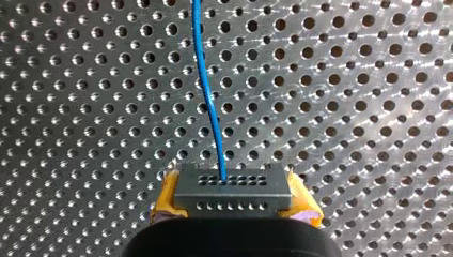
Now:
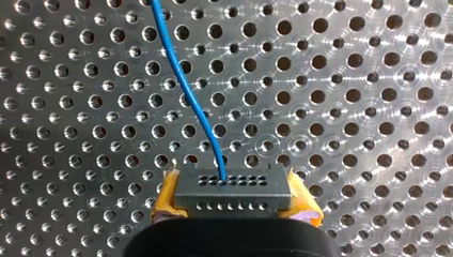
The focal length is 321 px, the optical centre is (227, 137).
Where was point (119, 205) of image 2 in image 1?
[167, 145]
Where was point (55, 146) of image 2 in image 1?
[114, 95]
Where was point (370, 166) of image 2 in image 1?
[376, 110]
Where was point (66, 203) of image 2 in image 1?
[123, 144]
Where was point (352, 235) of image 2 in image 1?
[359, 168]
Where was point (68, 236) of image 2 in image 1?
[125, 171]
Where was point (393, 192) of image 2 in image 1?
[395, 132]
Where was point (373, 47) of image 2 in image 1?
[383, 9]
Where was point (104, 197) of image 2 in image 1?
[154, 138]
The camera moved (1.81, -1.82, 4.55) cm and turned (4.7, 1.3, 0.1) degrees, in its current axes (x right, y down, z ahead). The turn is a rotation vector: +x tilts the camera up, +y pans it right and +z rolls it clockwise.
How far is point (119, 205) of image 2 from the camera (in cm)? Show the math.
In image 1: (167, 145)
Lens distortion: small
With the camera's turn undone = (167, 145) rotated by (-4.7, -1.3, -0.1) degrees = (159, 172)
Shift in x = 159 − 119 = 40 px
Pixels from centre = 159 − 227 = -68 px
Depth = (focal length × move right − pixels from centre × move ahead) ÷ shift = (321 × 1.81 − (-68) × 4.55) ÷ 40 = (581.01 − (-309.4)) ÷ 40 = 890.41 ÷ 40 = 22.3 cm
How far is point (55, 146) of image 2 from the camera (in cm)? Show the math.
In image 1: (114, 95)
Lens distortion: small
With the camera's turn undone = (114, 95) rotated by (-4.7, -1.3, -0.1) degrees = (107, 122)
Shift in x = 107 − 55 = 52 px
Pixels from centre = 107 − 227 = -120 px
Depth = (focal length × move right − pixels from centre × move ahead) ÷ shift = (321 × 1.81 − (-120) × 4.55) ÷ 52 = (581.01 − (-546)) ÷ 52 = 1127.01 ÷ 52 = 21.7 cm
